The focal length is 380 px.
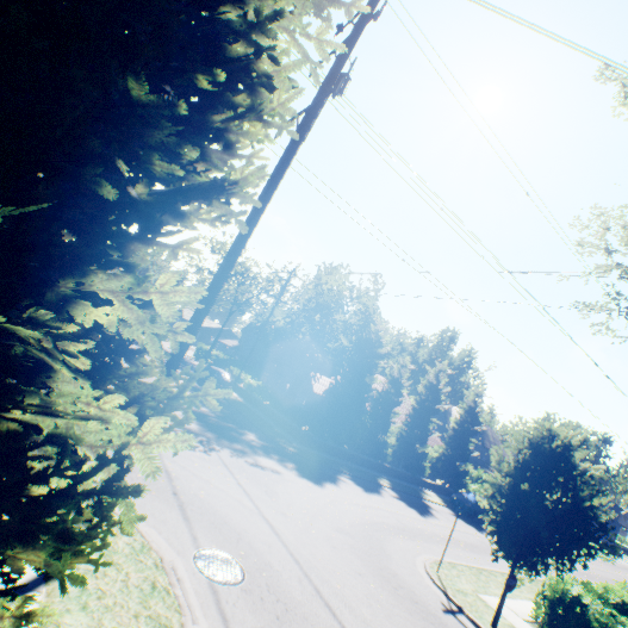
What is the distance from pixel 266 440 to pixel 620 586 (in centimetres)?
1838

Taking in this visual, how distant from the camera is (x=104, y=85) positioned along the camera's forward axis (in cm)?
267

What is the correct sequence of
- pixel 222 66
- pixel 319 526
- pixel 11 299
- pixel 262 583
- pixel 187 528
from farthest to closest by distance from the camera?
pixel 319 526 > pixel 187 528 > pixel 262 583 > pixel 222 66 > pixel 11 299

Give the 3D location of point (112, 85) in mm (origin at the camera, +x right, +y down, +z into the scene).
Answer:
(-1325, -1518, 2631)

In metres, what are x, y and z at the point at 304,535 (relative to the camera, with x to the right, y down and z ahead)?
(-0.23, 6.57, 11.35)

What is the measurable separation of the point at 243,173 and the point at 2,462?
297 cm

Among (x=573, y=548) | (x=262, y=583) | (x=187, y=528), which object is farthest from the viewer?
(x=573, y=548)

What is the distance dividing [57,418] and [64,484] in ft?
1.47

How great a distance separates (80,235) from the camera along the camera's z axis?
3433 mm

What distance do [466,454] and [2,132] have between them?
130 feet

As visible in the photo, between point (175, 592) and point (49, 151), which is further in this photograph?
point (175, 592)

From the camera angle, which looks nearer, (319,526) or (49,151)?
(49,151)

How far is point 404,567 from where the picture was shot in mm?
12369

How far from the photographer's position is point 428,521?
20.8m

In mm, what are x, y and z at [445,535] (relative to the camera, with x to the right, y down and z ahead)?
(6829, 11457, 19275)

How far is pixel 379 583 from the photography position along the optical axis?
34.3 feet

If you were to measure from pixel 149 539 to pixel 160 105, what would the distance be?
26.2 feet

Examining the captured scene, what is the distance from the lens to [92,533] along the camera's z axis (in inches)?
138

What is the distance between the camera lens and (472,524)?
25.9 metres

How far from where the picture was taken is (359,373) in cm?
2862

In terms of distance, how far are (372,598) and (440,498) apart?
24.0 meters

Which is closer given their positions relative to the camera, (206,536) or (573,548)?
(206,536)
